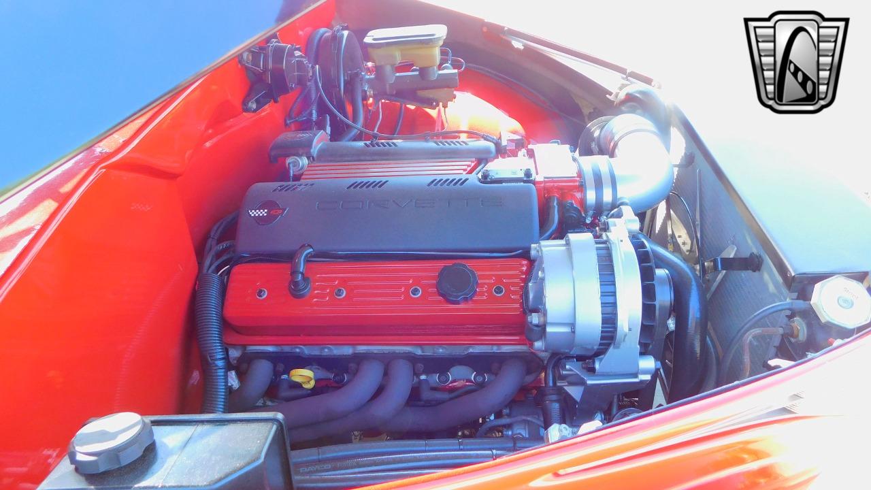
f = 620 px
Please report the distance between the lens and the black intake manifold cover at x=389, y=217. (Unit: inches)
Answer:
39.5 inches from the camera.
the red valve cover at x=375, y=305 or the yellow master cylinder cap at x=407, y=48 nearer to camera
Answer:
The closer one is the red valve cover.
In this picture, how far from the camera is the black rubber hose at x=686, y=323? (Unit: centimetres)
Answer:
Around 89.7 centimetres.
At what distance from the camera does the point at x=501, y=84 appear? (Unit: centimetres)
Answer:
The camera is 173.8 centimetres from the point at x=501, y=84.
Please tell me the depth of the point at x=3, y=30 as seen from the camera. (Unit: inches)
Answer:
Around 20.1 inches.
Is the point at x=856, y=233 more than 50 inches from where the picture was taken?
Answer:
Nope
